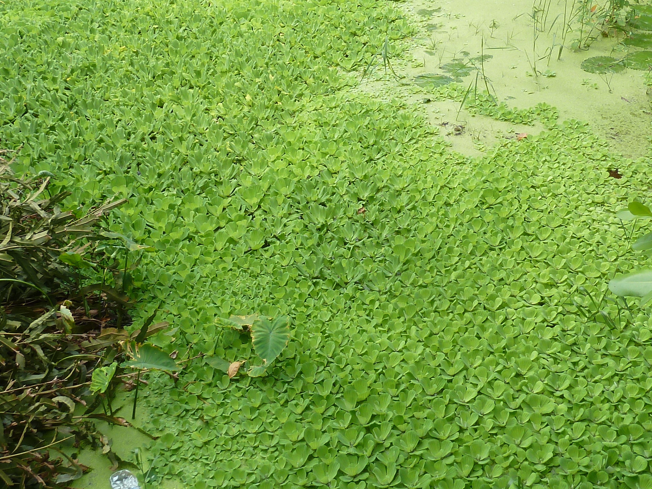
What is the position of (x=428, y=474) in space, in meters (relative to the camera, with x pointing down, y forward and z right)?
(0.57, 1.90, 0.26)

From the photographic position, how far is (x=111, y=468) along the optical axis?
1989 millimetres

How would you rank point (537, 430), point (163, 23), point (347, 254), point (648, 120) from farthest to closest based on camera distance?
point (163, 23)
point (648, 120)
point (347, 254)
point (537, 430)

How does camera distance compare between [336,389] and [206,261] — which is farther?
[206,261]

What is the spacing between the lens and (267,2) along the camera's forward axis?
420 centimetres

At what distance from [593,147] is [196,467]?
2.04 metres

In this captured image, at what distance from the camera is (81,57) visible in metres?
3.67

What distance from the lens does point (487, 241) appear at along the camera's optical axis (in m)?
2.59

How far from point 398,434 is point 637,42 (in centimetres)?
275

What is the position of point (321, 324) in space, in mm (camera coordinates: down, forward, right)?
(245, 2335, -11)

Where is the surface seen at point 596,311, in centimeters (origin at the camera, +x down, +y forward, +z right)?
(21, 231, 83)

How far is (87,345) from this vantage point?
224 cm

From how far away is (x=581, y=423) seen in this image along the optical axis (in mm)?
1978

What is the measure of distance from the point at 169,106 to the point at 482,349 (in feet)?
6.05

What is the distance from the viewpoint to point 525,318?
2.31 metres

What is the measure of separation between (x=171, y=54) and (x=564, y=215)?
81.9 inches

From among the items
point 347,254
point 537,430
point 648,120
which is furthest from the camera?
point 648,120

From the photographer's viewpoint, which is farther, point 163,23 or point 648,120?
point 163,23

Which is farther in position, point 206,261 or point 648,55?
point 648,55

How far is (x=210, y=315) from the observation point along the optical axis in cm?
236

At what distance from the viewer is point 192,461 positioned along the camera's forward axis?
78.4 inches

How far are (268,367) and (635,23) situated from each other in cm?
297

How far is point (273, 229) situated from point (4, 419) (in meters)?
1.09
